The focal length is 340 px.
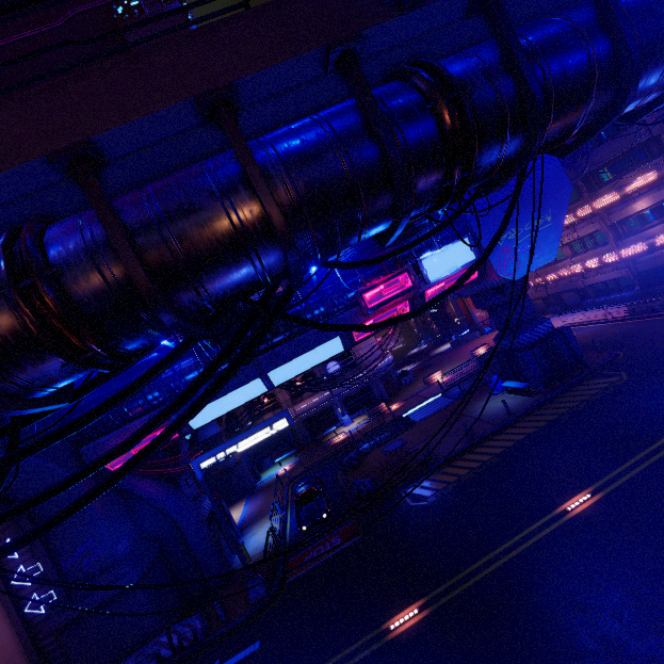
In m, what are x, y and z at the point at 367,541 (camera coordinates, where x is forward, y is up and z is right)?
(16.64, -10.21, 1.71)

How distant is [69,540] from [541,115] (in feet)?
76.8

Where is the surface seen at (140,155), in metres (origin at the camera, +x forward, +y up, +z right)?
(3.88, 2.02, -2.19)

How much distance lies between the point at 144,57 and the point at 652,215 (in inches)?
1456

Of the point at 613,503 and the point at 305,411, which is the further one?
the point at 305,411

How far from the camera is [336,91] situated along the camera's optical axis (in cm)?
448

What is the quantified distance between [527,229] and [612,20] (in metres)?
18.7

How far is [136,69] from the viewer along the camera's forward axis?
11.1 ft

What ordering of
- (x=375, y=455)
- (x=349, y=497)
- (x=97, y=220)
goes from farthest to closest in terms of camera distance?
(x=375, y=455) > (x=349, y=497) > (x=97, y=220)

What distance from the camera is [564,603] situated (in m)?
9.51

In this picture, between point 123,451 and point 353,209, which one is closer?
point 353,209

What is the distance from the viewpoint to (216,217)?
3667 mm

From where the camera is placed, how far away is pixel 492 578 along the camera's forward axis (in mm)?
11378

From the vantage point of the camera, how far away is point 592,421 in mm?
16803

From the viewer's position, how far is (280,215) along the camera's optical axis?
3627mm

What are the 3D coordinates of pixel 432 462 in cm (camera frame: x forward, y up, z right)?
(2056, -782, 602)

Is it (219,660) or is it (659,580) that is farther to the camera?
(219,660)

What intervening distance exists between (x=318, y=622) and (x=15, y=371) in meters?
14.9

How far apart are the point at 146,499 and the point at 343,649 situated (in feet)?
42.9

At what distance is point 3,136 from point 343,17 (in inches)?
141

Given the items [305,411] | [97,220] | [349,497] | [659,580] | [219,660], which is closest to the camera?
[97,220]

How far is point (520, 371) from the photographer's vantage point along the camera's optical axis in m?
24.0

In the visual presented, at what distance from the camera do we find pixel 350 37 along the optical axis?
3662 millimetres
